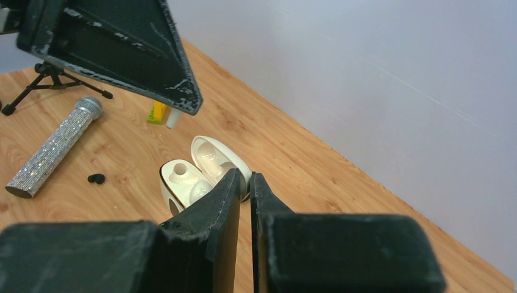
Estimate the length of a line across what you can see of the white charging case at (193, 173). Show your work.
Physical size: about 5.1 cm
Opposite edges: (161, 181), (243, 162)
Size in the image = sqrt((243 - 161)^2 + (181 - 162)^2) = 84 px
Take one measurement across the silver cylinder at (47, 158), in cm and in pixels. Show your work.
Physical size: about 22.3 cm
Opposite edges: (16, 195), (97, 99)
Size in the image = sqrt((97 - 16)^2 + (195 - 99)^2) = 126 px
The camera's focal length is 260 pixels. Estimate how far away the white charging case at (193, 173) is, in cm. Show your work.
Distance = focal length * physical size / size in the image = 260 * 5.1 / 84 = 15.8 cm
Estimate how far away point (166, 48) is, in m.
0.14
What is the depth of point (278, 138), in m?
0.66
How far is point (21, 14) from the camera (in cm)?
10.5
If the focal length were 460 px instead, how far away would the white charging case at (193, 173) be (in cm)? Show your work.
Distance = focal length * physical size / size in the image = 460 * 5.1 / 84 = 27.9 cm
